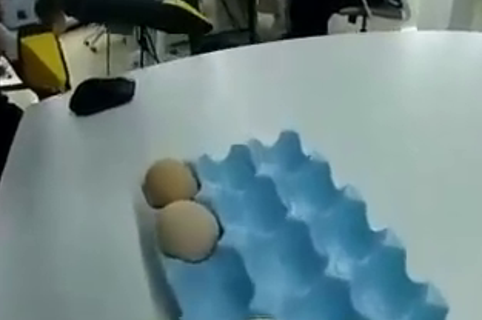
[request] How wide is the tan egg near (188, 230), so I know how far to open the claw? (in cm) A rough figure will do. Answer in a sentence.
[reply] The tan egg near (188, 230) has a width of 4 cm.
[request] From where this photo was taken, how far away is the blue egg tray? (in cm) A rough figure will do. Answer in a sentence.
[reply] The camera is separated from the blue egg tray by 20 cm.
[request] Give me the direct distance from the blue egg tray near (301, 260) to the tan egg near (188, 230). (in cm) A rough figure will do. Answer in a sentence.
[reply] As the crow flies, the blue egg tray near (301, 260) to the tan egg near (188, 230) is 7 cm.
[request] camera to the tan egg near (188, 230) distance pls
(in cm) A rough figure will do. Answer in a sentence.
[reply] The tan egg near (188, 230) sits 19 cm from the camera.
